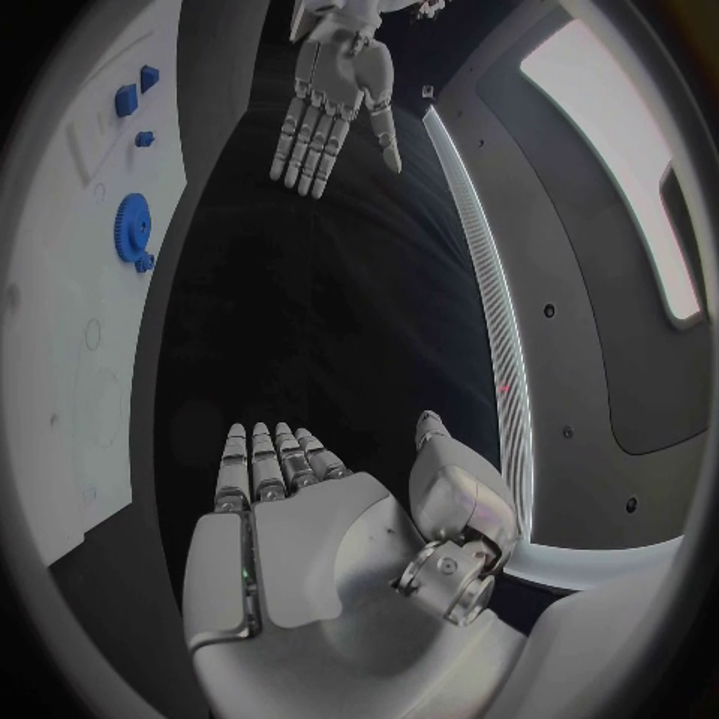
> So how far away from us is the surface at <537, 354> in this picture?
About 93.8 cm.
